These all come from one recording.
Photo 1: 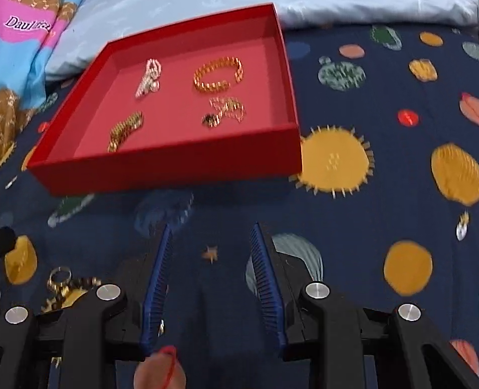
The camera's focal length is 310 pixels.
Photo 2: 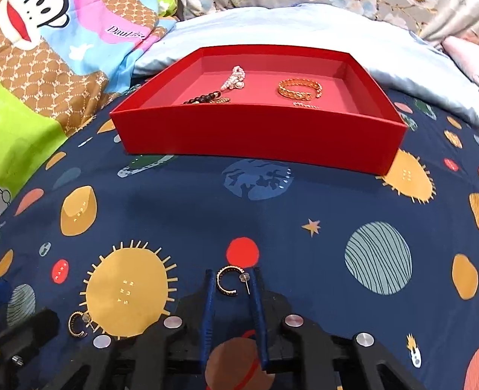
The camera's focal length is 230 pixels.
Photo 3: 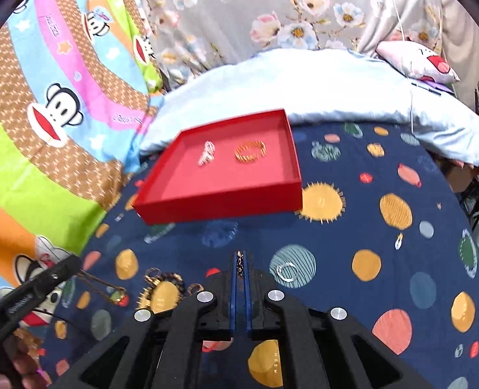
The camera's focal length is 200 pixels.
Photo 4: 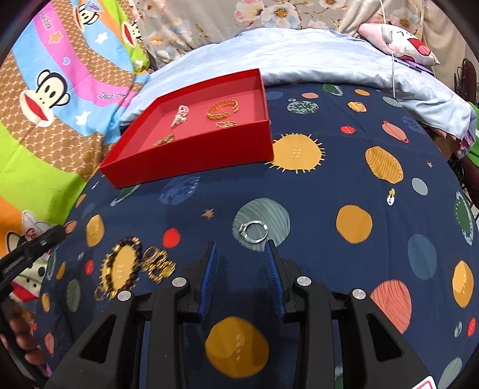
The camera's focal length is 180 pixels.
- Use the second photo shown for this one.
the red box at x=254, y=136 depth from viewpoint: 16.9 cm
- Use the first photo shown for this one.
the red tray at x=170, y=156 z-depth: 21.7 cm
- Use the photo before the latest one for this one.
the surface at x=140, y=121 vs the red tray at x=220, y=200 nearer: the red tray at x=220, y=200
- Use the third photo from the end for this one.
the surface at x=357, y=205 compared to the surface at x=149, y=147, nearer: the surface at x=357, y=205
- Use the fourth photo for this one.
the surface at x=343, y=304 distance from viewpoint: 6.1 cm
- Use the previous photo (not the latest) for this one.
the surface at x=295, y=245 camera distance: 21.2 cm
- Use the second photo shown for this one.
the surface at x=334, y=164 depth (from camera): 17.1 cm
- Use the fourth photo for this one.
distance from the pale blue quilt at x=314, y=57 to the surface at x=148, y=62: 87.1 cm
